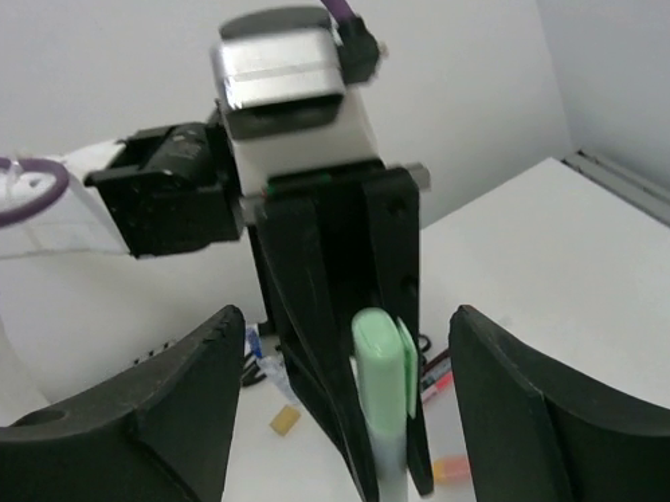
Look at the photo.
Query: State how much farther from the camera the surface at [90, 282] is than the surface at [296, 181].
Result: By about 634 mm.
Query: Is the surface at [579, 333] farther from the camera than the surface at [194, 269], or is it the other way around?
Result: The surface at [194, 269] lies farther out.
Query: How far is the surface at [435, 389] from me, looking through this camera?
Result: 582 mm, roughly.
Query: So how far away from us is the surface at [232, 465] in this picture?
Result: 645 mm, roughly.
